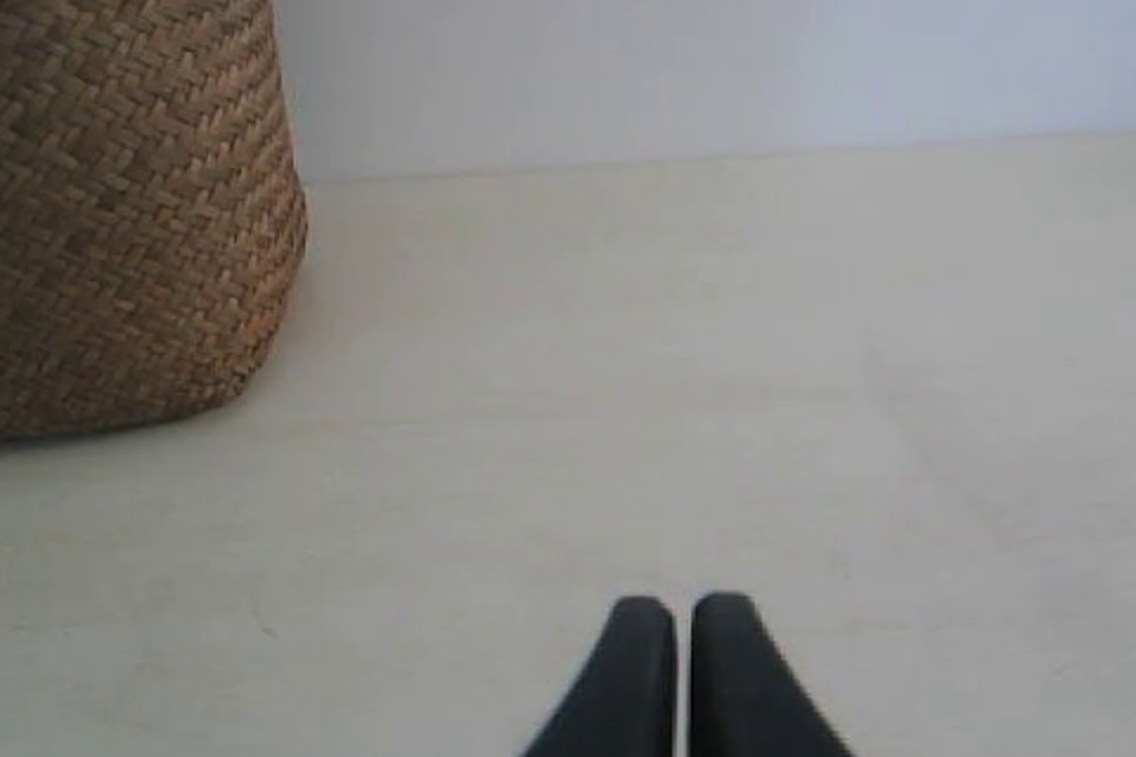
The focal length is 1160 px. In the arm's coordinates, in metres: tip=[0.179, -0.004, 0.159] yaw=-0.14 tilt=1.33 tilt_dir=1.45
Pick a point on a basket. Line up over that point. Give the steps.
Basket: pixel (105, 133)
Spot straight below the gripper: below the image
Gap right in the image ≈ -0.205 m
Gap up in the image ≈ 0.304 m
Image right, in the arm's axes = (cos(yaw), sin(yaw)) = (cos(-0.14), sin(-0.14)) = (0.990, -0.140)
Image up, in the arm's axes = (-sin(yaw), cos(yaw)) = (0.140, 0.990)
Move = gap right × image right + gap up × image up = -0.205 × (0.990, -0.140) + 0.304 × (0.140, 0.990) = (-0.160, 0.330) m
New position = tip + move = (0.179, -0.004) + (-0.160, 0.330) = (0.019, 0.326) m
Length of the move = √((-0.160)² + 0.330²) = 0.367 m
Lined up before the move (within 0.02 m)? 0.367 ≥ 0.02, so no
